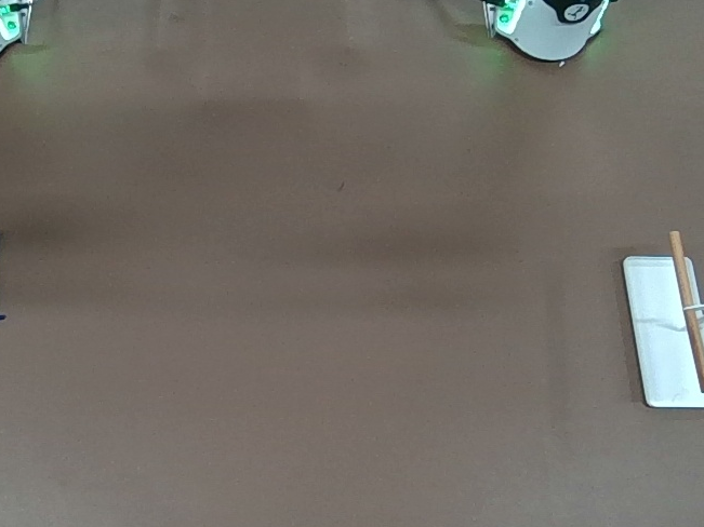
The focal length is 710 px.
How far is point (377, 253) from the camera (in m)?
1.154
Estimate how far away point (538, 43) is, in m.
1.264
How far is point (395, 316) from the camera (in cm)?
112.1
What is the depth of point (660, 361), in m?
1.081
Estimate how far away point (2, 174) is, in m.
1.231
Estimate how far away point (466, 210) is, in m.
1.184
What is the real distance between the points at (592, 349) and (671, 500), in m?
0.237
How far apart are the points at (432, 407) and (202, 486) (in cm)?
36.3
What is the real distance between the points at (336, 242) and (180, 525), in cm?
50.3
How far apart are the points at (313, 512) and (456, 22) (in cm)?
92.2
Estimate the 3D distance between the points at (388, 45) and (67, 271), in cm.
71.1
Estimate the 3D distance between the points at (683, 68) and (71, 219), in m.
1.127
